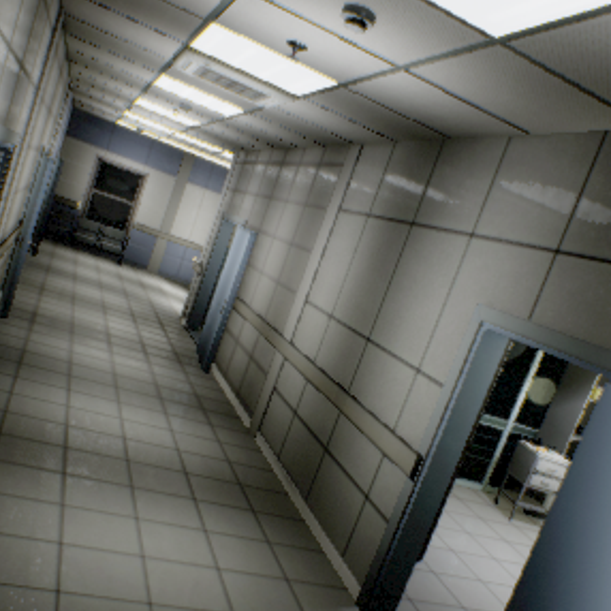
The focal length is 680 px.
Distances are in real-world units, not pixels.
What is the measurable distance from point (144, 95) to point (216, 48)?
474cm

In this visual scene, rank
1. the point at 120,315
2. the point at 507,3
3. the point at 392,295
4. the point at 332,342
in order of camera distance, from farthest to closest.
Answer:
the point at 120,315 → the point at 332,342 → the point at 392,295 → the point at 507,3

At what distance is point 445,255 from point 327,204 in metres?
2.78

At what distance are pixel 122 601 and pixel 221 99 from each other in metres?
5.50

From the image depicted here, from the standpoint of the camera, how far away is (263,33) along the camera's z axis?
174 inches

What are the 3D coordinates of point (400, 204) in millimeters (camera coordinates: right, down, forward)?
(812, -838, 5886)

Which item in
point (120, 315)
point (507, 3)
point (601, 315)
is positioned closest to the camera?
point (507, 3)

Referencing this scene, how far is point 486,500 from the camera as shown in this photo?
8195 millimetres

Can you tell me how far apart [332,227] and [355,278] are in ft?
3.51

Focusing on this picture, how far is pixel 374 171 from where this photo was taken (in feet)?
21.7

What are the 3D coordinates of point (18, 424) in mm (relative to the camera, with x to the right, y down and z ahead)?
(-2333, 982, 5527)

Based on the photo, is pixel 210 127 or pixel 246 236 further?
pixel 210 127

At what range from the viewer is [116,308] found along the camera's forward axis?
1189 centimetres

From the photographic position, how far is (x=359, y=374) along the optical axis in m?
5.59

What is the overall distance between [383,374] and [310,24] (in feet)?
8.29

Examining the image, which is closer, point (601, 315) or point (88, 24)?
point (601, 315)

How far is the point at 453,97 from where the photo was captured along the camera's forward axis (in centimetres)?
424

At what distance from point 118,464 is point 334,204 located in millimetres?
3477

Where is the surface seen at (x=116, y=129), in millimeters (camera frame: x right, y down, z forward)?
(-4768, -4379, 17795)

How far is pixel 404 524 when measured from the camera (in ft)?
14.2

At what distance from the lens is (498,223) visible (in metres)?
4.47

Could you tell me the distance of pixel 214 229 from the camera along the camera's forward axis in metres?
12.6

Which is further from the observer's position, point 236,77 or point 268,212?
point 268,212
